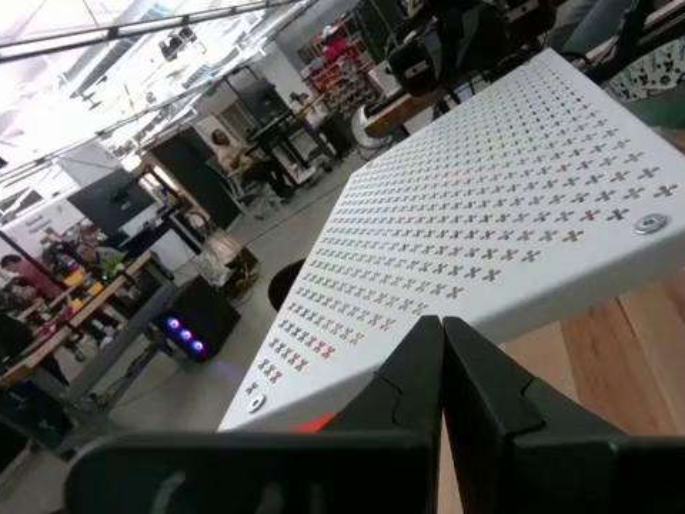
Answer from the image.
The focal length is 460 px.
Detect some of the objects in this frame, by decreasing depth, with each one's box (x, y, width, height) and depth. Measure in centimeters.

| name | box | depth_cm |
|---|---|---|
| office chair | [206, 157, 75, 63] | 538.9 |
| black desk | [247, 111, 88, 76] | 513.8 |
| black monitor | [238, 79, 50, 48] | 503.3 |
| black desk | [116, 203, 88, 54] | 446.6 |
| black monitor | [68, 168, 86, 68] | 445.6 |
| black computer tower | [156, 277, 84, 86] | 356.6 |

